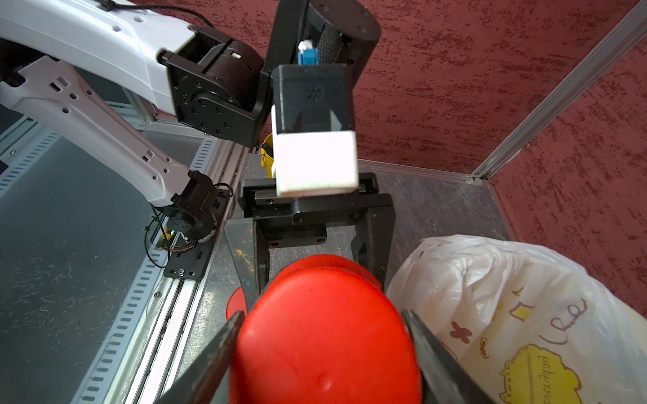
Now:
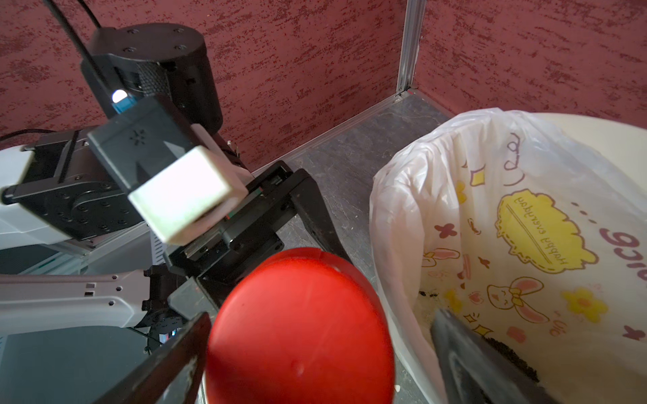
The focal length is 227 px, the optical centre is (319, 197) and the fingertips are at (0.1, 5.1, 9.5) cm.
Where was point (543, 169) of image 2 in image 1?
[592, 352]
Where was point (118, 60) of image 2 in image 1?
[311, 12]
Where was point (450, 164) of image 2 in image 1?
[507, 282]
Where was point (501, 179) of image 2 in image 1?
[541, 329]
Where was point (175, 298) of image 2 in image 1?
[230, 225]
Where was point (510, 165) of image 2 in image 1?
[559, 323]
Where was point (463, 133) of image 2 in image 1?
[536, 266]
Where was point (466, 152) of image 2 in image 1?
[527, 283]
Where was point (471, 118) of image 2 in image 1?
[551, 257]
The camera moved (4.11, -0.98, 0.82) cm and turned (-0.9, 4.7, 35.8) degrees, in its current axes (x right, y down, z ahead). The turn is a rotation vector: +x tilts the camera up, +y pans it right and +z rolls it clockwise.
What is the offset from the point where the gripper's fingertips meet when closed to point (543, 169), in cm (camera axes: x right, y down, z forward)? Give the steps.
Same point in image 1: (592, 352)
Lens distortion: small, but non-square pixels can throw off triangulation
Depth: about 21.6 cm
Right of the camera: about 21.4 cm
Down from the camera: about -2.5 cm
From the fingertips = (right, down, depth) - fingertips = (21.4, -2.5, 21.6) - (0.1, 5.1, 9.5) = (21.3, -7.6, 12.1) cm
Between the fingers? no
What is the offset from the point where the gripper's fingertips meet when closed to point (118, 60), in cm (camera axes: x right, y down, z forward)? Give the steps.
Same point in image 1: (311, 12)
Lens distortion: small, but non-square pixels can throw off triangulation
Depth: about 12.8 cm
Right of the camera: about -11.4 cm
Down from the camera: about -7.2 cm
From the fingertips = (right, down, depth) - fingertips = (-11.4, -7.2, 12.8) - (0.1, 5.1, 9.5) = (-11.5, -12.3, 3.3) cm
Between the fingers? no
